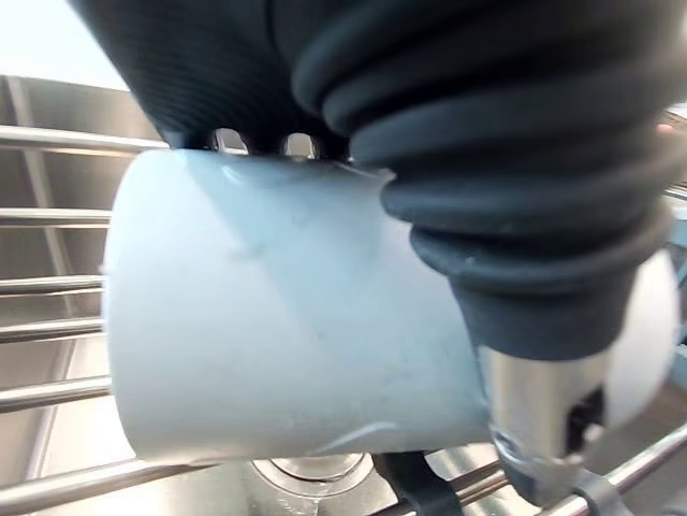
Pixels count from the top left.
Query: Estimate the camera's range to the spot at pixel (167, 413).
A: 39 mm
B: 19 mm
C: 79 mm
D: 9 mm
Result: C
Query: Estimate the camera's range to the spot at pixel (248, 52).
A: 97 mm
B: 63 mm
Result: B
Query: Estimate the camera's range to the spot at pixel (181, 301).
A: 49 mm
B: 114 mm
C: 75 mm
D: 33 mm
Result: C
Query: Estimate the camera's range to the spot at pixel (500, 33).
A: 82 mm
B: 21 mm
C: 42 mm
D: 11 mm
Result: C
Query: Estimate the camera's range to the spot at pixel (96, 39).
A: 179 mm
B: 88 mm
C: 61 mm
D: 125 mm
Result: C
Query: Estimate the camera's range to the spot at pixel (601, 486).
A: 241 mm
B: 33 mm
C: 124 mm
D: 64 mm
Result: C
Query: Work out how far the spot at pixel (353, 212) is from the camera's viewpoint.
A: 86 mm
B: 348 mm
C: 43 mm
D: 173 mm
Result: A
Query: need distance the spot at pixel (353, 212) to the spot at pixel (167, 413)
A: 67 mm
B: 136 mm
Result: A
